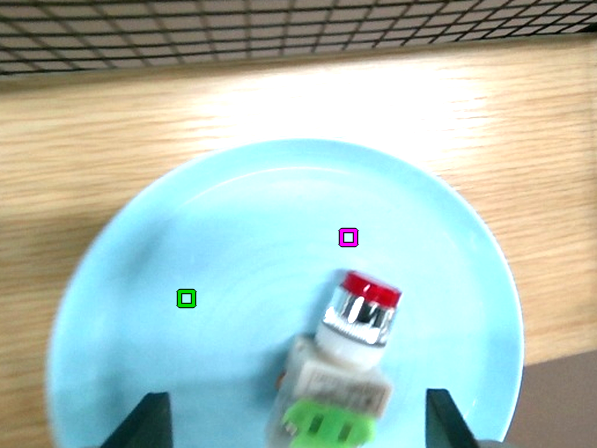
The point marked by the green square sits 0.184 m from the camera.
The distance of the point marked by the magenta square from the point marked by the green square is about 0.071 m.
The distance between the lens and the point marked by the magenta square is 0.192 m.
